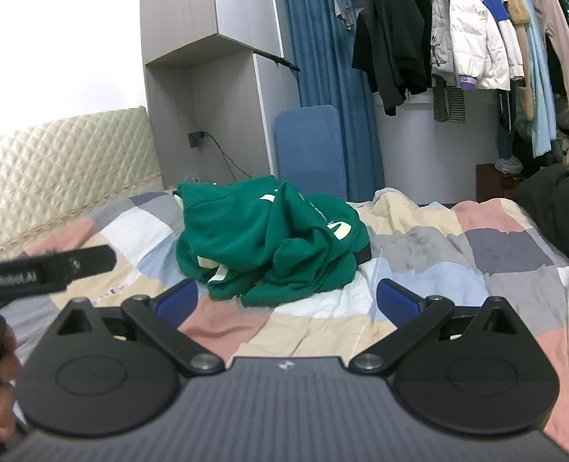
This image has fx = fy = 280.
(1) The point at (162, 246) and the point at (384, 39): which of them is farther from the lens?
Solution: The point at (384, 39)
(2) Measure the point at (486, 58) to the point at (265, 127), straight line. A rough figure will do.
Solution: Around 48 in
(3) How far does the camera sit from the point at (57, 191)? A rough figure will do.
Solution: Around 30 in
